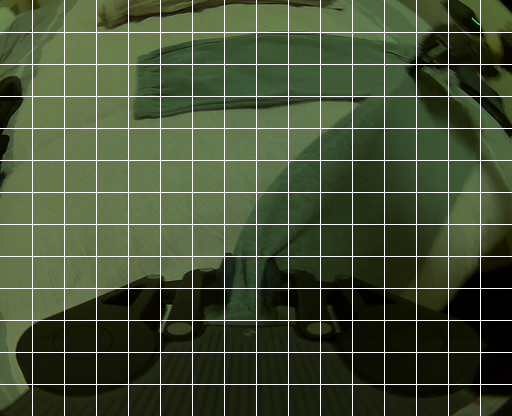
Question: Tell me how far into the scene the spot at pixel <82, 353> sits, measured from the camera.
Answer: 42 millimeters

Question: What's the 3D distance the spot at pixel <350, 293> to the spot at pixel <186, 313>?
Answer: 58 millimeters

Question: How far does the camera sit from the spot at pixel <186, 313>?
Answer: 70 millimeters

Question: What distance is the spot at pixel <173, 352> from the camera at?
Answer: 52 millimeters

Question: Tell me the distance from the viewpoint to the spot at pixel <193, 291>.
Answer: 85 millimeters

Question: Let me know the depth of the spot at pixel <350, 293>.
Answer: 80 millimeters

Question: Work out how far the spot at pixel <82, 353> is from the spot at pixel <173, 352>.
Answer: 27 millimeters

